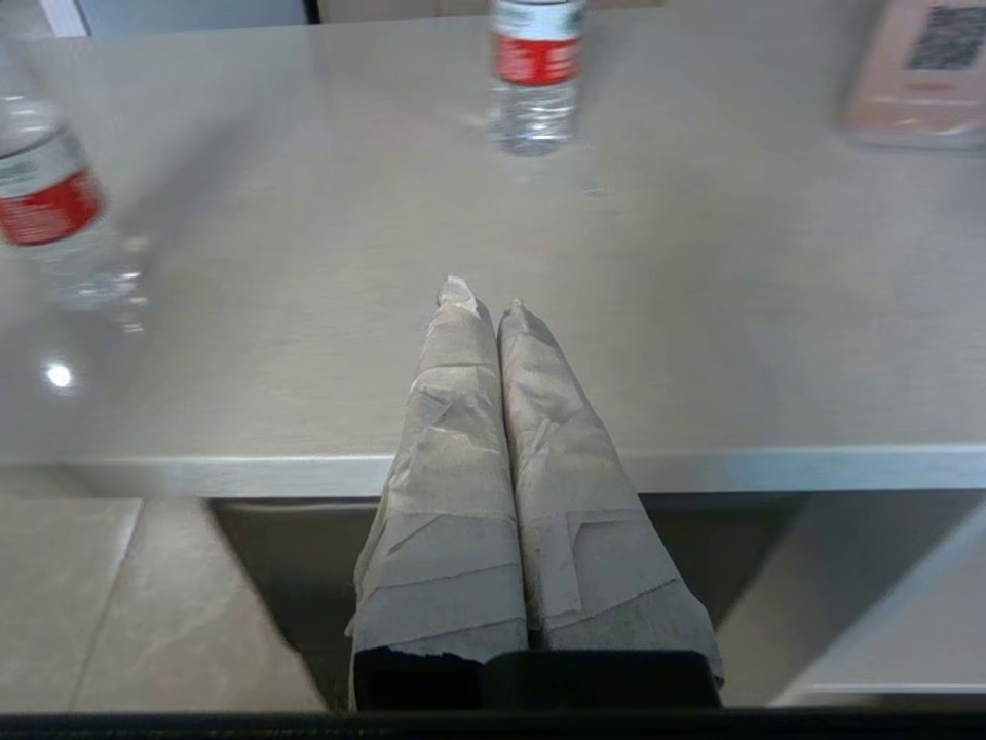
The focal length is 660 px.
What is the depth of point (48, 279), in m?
0.404
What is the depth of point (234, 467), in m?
0.351
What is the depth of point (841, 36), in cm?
65.5
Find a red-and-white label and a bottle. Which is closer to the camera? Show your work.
Red-and-white label: pixel (537, 29), depth ≈ 44.9 cm
Bottle: pixel (528, 114), depth ≈ 50.1 cm
Compare the depths: 44.9 < 50.1
Answer: red-and-white label
